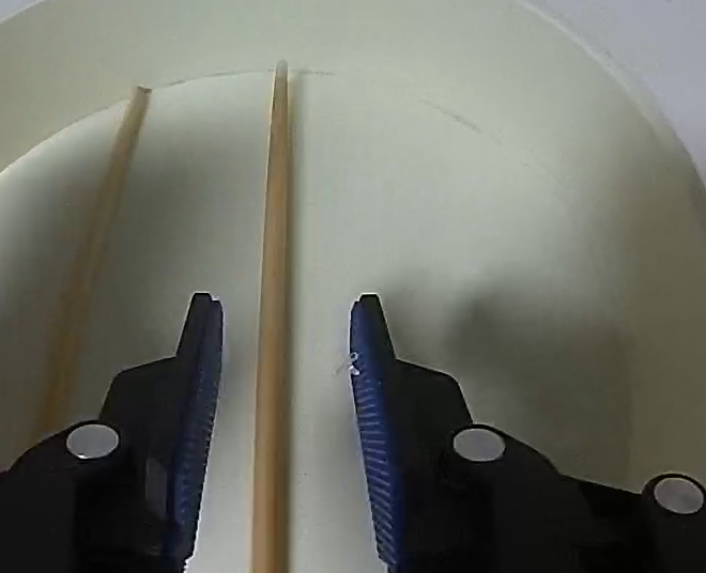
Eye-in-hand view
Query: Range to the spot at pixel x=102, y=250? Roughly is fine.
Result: 0.22 m
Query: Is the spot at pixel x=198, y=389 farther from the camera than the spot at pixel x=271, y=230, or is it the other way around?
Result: The spot at pixel x=271, y=230
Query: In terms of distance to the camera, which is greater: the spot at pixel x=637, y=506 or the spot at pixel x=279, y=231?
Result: The spot at pixel x=279, y=231
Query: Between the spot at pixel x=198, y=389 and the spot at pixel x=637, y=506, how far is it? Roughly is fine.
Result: 0.07 m
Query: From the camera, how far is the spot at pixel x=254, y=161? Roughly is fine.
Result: 0.23 m
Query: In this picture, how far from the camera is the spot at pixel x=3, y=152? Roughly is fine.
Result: 0.24 m
